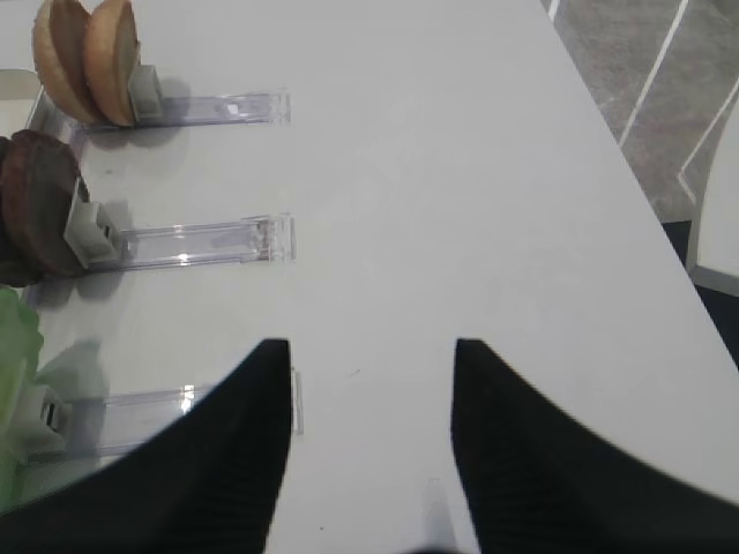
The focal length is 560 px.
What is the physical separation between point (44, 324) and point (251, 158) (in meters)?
0.19

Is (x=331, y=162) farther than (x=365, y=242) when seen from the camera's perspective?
Yes

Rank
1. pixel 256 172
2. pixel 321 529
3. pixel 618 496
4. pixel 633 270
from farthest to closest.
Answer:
pixel 256 172
pixel 633 270
pixel 321 529
pixel 618 496

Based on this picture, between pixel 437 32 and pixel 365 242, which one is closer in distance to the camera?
pixel 365 242

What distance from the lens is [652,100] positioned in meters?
1.72

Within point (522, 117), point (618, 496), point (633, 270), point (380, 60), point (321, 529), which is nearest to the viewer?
point (618, 496)

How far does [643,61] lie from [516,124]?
1.64 m

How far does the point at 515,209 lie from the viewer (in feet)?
1.40

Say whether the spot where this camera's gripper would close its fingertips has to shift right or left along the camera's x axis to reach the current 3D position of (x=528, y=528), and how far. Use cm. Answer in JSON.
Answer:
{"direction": "right", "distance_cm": 2.0}

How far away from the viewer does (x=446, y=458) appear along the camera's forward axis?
1.030 ft

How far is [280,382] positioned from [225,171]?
36.8cm

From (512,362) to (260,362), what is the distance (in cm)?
27.2

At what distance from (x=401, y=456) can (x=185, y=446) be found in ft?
0.84

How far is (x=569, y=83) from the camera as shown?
52.0 cm

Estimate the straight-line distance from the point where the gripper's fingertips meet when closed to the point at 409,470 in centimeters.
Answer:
20.9

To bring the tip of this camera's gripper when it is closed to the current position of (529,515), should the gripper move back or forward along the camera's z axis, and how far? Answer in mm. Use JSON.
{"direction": "back", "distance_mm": 51}

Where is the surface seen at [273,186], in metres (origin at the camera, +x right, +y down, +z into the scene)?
(-0.078, -0.057, 0.439)

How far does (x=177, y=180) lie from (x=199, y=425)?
1.281 ft

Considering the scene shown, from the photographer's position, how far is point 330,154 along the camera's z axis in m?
0.46

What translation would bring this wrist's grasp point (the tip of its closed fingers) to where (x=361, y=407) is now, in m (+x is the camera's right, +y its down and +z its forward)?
(-0.006, 0.062, 0.209)

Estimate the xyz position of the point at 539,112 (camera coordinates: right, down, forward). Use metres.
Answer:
(0.146, -0.128, 0.495)

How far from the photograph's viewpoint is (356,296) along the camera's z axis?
378 mm

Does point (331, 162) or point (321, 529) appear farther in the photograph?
point (331, 162)

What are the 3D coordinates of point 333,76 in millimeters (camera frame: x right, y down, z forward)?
(-37, -170, 525)

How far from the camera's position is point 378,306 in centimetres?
37.4

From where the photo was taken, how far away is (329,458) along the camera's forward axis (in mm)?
313

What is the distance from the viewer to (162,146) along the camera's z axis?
466mm
